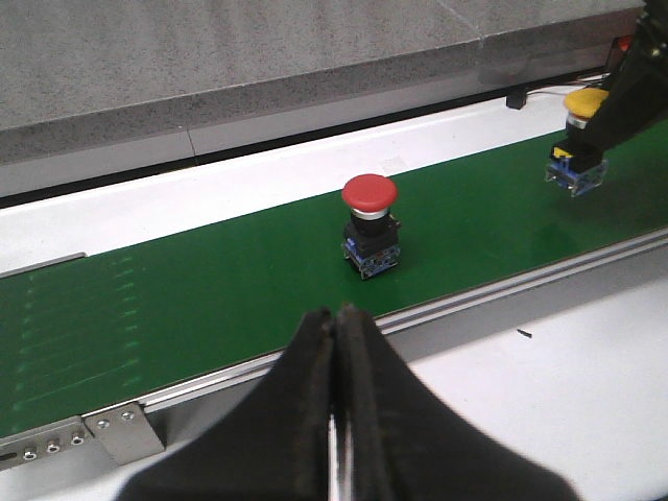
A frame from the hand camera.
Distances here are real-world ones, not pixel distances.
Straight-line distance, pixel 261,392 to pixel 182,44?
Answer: Approx. 662 millimetres
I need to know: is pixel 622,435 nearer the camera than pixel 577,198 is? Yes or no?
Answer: Yes
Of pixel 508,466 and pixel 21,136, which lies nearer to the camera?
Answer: Pixel 508,466
